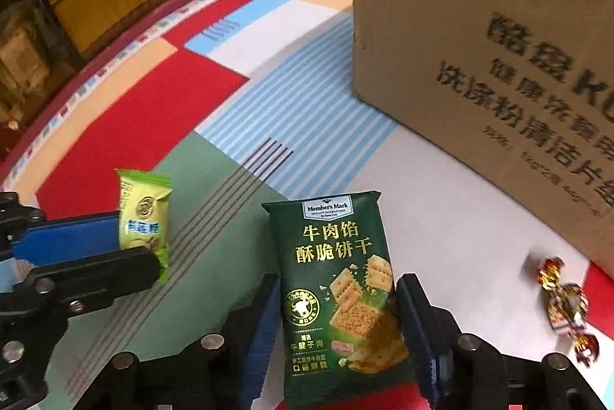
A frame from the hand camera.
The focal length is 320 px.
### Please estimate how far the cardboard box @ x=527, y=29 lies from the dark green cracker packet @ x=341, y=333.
4.9 inches.

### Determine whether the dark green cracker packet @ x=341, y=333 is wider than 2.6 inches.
Nope.

